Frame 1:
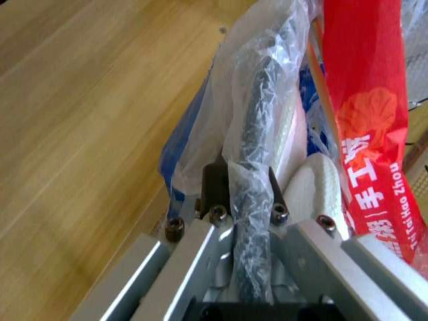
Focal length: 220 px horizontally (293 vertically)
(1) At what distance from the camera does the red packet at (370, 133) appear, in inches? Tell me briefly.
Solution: I'd say 5.3in.
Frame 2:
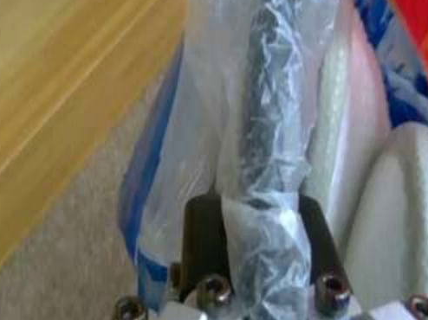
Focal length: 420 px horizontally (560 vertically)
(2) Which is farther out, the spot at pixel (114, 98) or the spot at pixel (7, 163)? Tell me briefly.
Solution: The spot at pixel (114, 98) is farther.
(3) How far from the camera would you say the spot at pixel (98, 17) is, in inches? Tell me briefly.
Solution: It's about 16.5in away.
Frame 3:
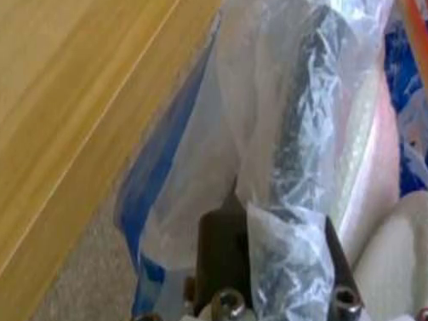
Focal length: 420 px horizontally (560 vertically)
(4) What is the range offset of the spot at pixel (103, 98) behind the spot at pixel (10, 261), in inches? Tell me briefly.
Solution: It's 2.3in deeper.
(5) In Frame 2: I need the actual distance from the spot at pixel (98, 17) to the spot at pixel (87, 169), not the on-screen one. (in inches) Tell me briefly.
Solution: Estimated: 4.5in.
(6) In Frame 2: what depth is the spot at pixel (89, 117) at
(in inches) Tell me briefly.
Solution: Close to 16.3in.
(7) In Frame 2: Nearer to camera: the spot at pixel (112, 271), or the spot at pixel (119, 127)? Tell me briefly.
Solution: It looks like the spot at pixel (112, 271) is nearer.
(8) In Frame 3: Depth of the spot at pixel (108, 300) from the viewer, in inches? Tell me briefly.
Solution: I'd estimate 14.5in.
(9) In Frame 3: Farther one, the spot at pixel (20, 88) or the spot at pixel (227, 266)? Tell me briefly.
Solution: The spot at pixel (20, 88) is farther.
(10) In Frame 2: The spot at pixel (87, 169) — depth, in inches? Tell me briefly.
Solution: Around 17.1in.
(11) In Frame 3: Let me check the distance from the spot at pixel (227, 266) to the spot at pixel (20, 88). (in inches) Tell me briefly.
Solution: Roughly 11.5in in a straight line.
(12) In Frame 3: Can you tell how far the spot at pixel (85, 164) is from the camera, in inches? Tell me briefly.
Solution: 13.7in or so.
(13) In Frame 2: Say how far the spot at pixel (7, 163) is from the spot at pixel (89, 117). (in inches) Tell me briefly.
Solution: Roughly 3.9in.
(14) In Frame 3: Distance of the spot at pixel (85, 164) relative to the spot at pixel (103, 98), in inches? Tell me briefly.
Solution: It's about 1.7in.
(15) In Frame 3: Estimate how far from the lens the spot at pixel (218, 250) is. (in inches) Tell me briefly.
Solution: I'd estimate 4.5in.
